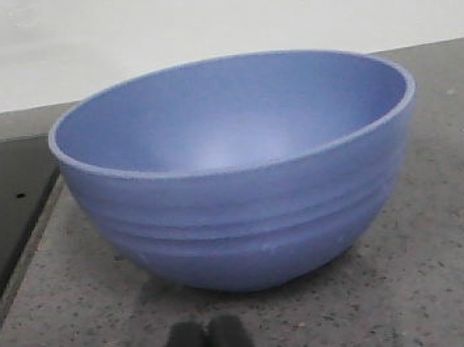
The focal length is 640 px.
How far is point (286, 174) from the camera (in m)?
0.203
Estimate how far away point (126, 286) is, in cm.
28.8
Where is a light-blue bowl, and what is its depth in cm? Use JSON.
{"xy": [236, 172], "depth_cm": 19.9}
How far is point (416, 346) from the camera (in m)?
0.223
